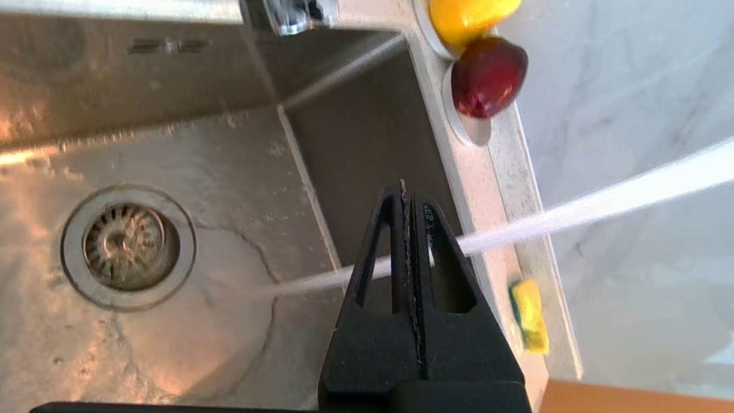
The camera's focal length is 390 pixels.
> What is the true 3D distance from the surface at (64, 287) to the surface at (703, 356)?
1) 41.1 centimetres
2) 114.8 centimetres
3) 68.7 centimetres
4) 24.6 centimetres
3
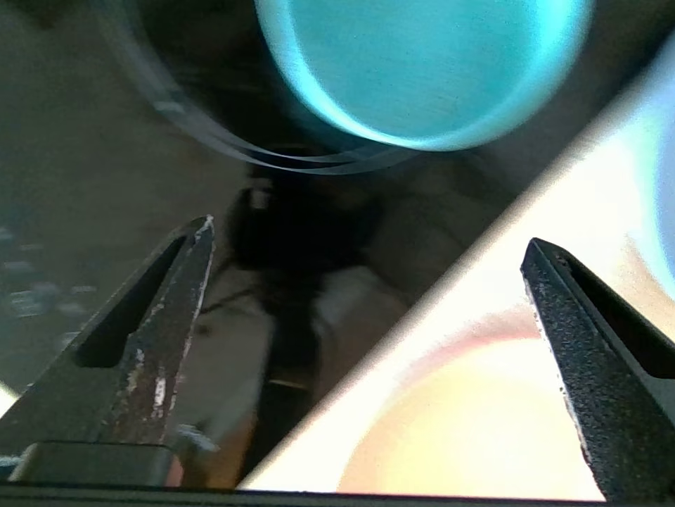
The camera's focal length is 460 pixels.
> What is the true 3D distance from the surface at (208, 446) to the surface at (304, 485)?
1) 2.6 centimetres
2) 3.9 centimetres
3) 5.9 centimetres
3
